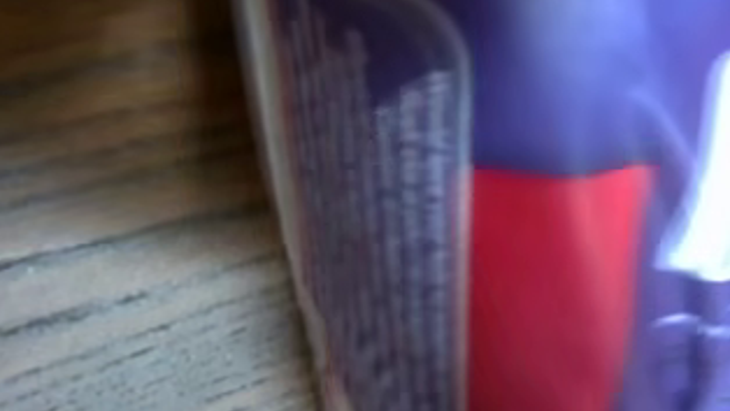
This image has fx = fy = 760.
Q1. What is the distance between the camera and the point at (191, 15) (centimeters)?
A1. about 8.7 centimeters

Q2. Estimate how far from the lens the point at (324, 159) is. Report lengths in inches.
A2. about 3.3 inches

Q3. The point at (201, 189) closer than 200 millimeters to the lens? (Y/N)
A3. Y

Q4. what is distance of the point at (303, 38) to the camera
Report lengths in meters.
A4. about 0.081 meters

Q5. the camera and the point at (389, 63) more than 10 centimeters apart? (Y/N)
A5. N

